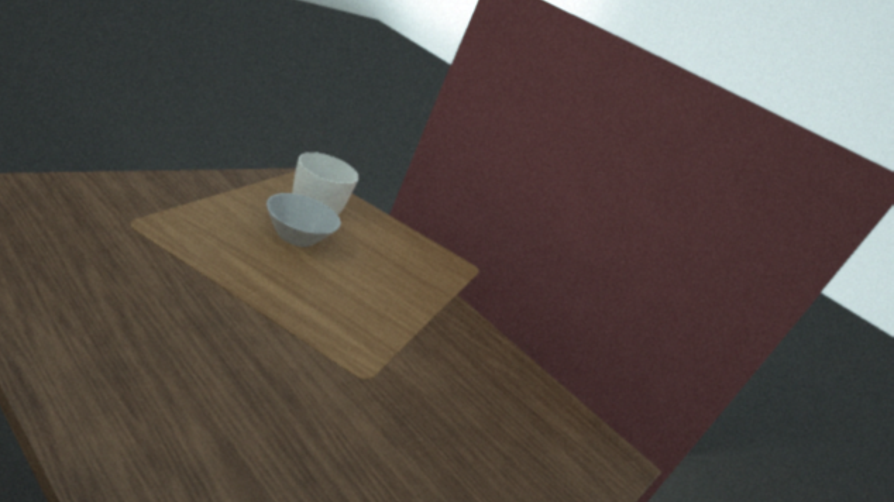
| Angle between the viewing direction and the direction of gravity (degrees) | 64 |
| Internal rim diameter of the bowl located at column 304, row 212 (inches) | 5 |
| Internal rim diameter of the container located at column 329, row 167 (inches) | 4 |
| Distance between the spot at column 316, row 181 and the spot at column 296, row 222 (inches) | 3 |
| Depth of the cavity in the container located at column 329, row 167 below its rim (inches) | 3 |
